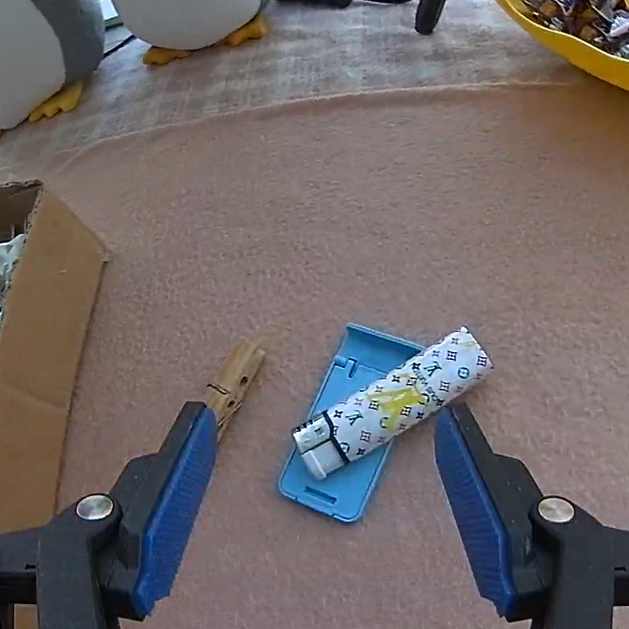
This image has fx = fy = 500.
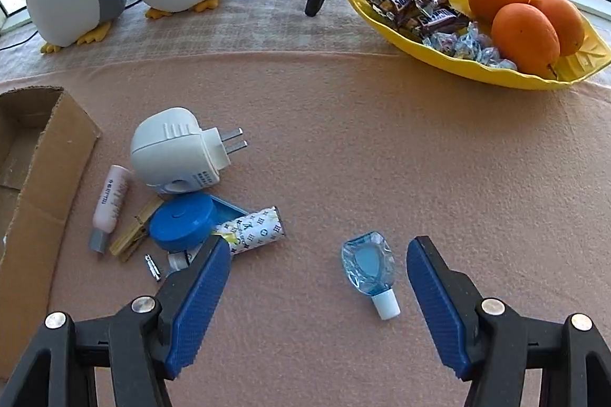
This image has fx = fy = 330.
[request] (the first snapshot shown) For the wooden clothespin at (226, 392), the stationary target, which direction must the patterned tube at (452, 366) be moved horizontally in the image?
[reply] Left.
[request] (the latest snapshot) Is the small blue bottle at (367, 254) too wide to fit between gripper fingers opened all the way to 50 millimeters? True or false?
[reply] False.
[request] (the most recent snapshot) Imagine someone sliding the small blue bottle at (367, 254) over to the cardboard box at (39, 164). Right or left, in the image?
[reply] Left.
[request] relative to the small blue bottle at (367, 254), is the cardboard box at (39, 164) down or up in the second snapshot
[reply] Up.
